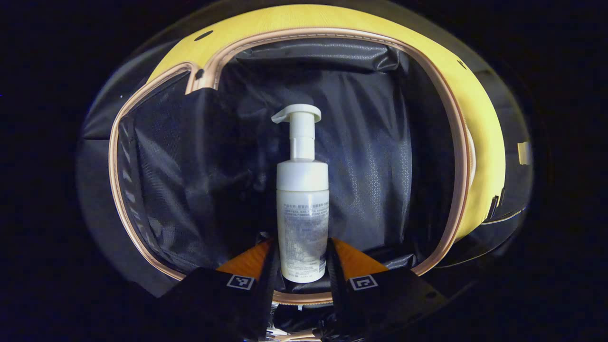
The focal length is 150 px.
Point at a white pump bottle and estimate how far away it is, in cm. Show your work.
Position in the image: (303, 209)
Opposite edges: (276, 195), (328, 192)
Span in the image = sqrt((328 - 276)^2 + (195 - 192)^2) = 52 px
Actual span ≈ 4.0 cm
Distance = focal length * actual span / span in the image = 150 * 4.0 / 52 = 11.5 cm
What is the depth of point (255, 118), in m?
0.139
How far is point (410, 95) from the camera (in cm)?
13.7
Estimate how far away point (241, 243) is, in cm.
13.3
